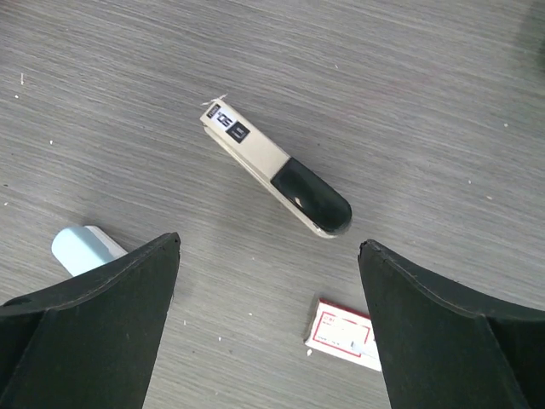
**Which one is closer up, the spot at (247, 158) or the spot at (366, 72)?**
The spot at (247, 158) is nearer the lens.

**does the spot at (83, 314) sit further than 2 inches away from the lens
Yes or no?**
Yes

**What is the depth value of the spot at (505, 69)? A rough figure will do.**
11 inches.

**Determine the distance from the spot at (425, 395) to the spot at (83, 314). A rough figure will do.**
Approximately 3 inches.

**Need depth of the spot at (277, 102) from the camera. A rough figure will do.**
Depth: 12 inches.

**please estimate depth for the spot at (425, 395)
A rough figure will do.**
I'd say 3 inches.

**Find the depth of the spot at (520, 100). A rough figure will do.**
11 inches.

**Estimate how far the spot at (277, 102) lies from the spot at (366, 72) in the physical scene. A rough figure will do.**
About 3 inches apart.

